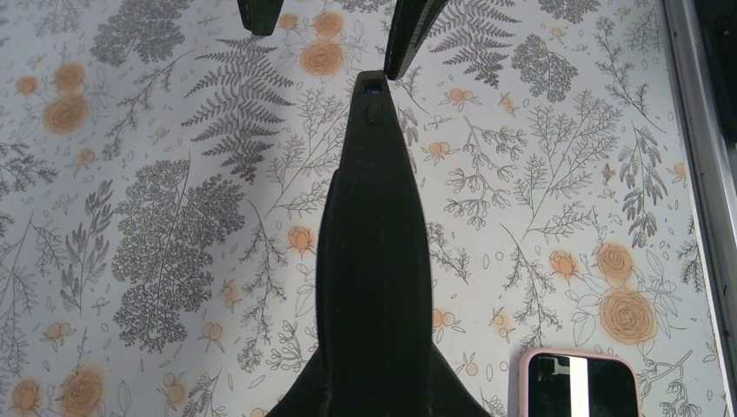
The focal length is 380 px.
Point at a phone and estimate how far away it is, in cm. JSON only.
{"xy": [576, 384], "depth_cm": 24.8}
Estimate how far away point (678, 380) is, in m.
0.26
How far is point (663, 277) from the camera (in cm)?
28.1
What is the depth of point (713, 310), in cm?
27.3
